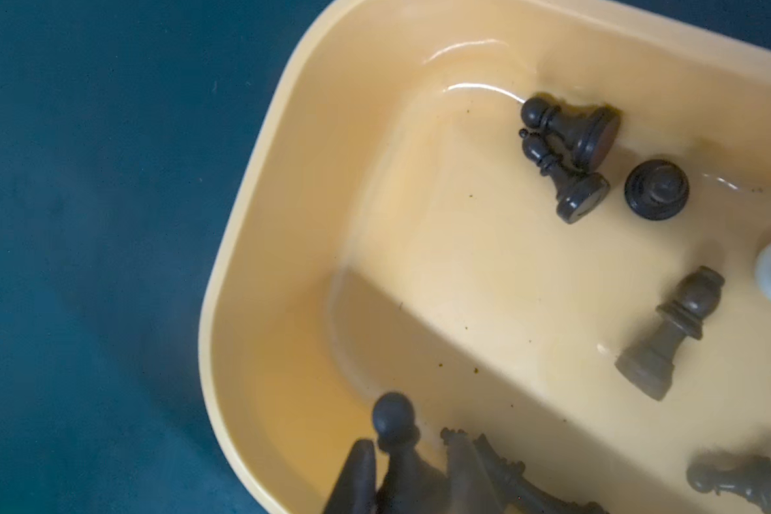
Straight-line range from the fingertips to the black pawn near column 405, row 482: 0.9 centimeters.
